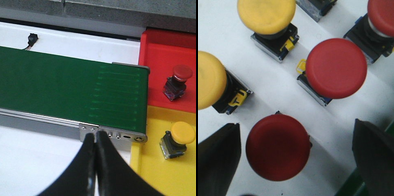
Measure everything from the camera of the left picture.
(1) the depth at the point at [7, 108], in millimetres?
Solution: 345mm
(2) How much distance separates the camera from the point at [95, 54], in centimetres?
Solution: 53.0cm
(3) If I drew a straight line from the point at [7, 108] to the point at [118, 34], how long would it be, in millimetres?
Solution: 369mm
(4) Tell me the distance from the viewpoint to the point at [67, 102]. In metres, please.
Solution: 0.356m
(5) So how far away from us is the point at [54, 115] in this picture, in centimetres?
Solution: 34.0cm
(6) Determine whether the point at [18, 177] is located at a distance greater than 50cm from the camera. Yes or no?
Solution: no
